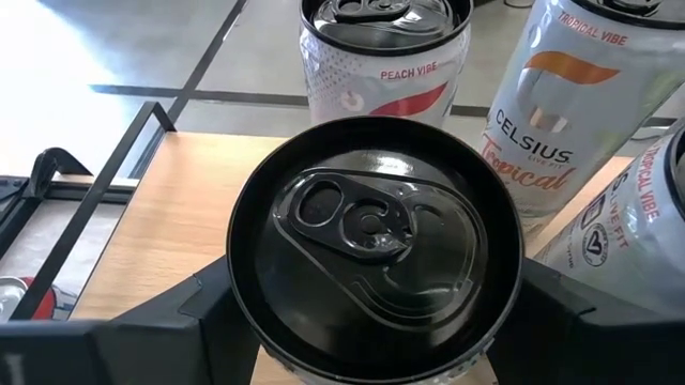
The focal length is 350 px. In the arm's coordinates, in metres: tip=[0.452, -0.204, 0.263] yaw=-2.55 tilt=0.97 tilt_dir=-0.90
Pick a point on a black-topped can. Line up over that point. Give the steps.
Black-topped can: at (375, 245)
Where the gripper would land: (374, 251)
Error right in the picture ≈ 0.001 m
Error up in the picture ≈ -0.016 m
Picture right, in the arm's axes = (cos(yaw), sin(yaw)) = (cos(-2.55), sin(-2.55)) = (-0.830, -0.558)
Picture up, in the arm's axes = (-sin(yaw), cos(yaw)) = (0.558, -0.830)
Move = error right · picture right + error up · picture up = 0.001 · (-0.830, -0.558) + (-0.016) · (0.558, -0.830) = (-0.010, 0.013) m
New position = tip + move = (0.452, -0.204) + (-0.010, 0.013) = (0.442, -0.191) m
Distance to move = √((-0.010)² + 0.013²) = 0.016 m
Lined up to begin with (within 0.02 m)? 0.016 < 0.02, so yes
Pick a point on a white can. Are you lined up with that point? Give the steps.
White can: at (595, 71)
Where the gripper would land: (374, 251)
Error right in the picture ≈ 0.075 m
Error up in the picture ≈ 0.049 m
Picture right, in the arm's axes = (cos(yaw), sin(yaw)) = (cos(-2.55), sin(-2.55)) = (-0.830, -0.558)
Picture up, in the arm's axes = (-sin(yaw), cos(yaw)) = (0.558, -0.830)
Move = error right · picture right + error up · picture up = 0.075 · (-0.830, -0.558) + 0.049 · (0.558, -0.830) = (-0.035, -0.083) m
New position = tip + move = (0.452, -0.204) + (-0.035, -0.083) = (0.417, -0.287) m
Distance to move = √((-0.035)² + (-0.083)²) = 0.090 m
Lined up (within 0.02 m)? 0.090 ≥ 0.02, so no
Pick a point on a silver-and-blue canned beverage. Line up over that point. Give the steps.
Silver-and-blue canned beverage: at (617, 249)
Where the gripper would land: (374, 251)
Error right in the picture ≈ 0.060 m
Error up in the picture ≈ -0.010 m
Picture right, in the arm's axes = (cos(yaw), sin(yaw)) = (cos(-2.55), sin(-2.55)) = (-0.830, -0.558)
Picture up, in the arm's axes = (-sin(yaw), cos(yaw)) = (0.558, -0.830)
Move = error right · picture right + error up · picture up = 0.060 · (-0.830, -0.558) + (-0.010) · (0.558, -0.830) = (-0.055, -0.025) m
New position = tip + move = (0.452, -0.204) + (-0.055, -0.025) = (0.397, -0.229) m
Distance to move = √((-0.055)² + (-0.025)²) = 0.060 m
Lined up to begin with (within 0.02 m)? 0.060 ≥ 0.02, so no
